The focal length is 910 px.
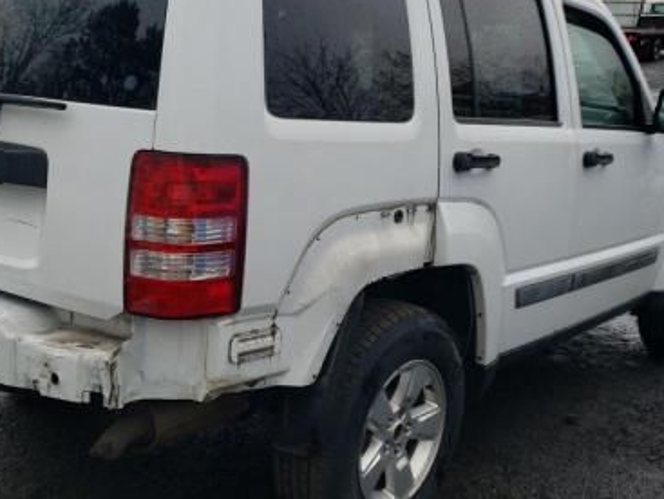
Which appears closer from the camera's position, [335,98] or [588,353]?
[335,98]

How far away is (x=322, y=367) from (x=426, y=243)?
56 centimetres

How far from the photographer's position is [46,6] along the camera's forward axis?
2572 mm

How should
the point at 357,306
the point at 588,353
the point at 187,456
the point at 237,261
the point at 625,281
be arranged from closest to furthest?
the point at 237,261 < the point at 357,306 < the point at 187,456 < the point at 625,281 < the point at 588,353

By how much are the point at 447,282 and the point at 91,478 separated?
1.55 m

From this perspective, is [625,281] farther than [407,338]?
Yes

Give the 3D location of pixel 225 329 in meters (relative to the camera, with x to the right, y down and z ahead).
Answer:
(-0.28, 0.21, 2.42)

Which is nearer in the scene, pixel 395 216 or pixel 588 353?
pixel 395 216

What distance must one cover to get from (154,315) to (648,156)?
9.49 ft

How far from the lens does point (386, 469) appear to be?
305 centimetres

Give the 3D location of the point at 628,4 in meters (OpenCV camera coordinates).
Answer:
(17.69, -14.64, 55.10)

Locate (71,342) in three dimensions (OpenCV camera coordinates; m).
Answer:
(-0.71, 0.25, 2.45)

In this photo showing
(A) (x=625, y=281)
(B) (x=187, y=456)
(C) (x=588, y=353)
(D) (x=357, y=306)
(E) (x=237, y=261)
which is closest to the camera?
(E) (x=237, y=261)

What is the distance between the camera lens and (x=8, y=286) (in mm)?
2643

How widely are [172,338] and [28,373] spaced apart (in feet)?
1.35

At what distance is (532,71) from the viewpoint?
3.62m

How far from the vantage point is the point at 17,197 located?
261 cm

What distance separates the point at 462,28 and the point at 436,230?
28.9 inches

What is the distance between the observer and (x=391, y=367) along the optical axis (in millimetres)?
2919

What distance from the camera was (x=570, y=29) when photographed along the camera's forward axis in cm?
393

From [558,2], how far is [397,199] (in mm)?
1526

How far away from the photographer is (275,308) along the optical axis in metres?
2.53

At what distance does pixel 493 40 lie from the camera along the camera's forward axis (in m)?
3.36
